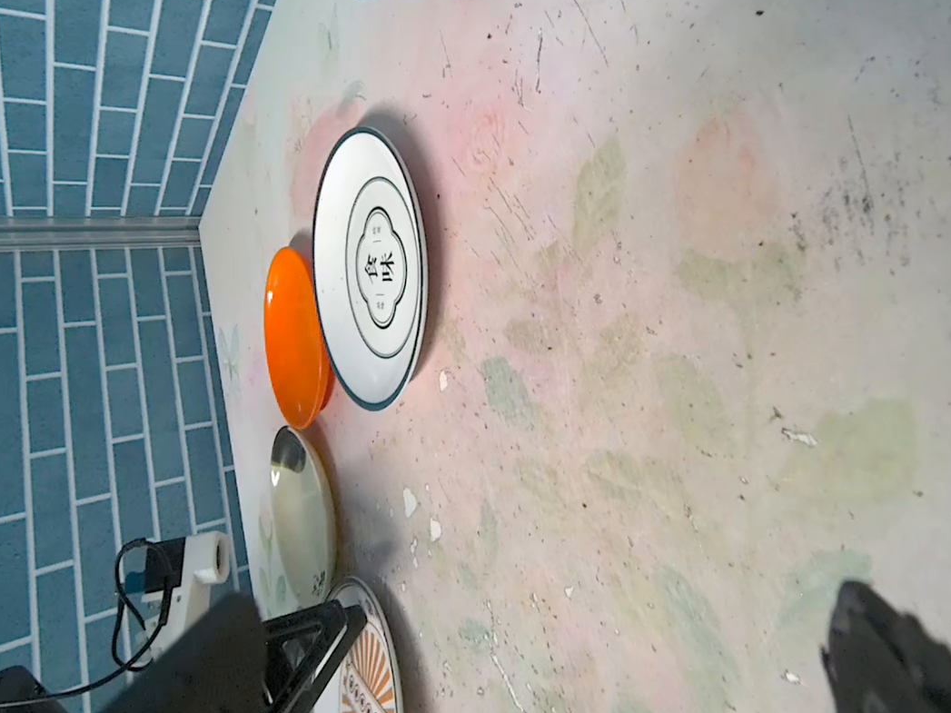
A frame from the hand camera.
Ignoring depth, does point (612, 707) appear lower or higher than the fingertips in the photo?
lower

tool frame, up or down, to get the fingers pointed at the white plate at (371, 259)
down

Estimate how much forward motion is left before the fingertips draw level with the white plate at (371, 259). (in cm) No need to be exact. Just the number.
33

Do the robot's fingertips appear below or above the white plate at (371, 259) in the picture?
below

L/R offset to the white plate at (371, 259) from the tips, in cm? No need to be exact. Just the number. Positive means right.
-11

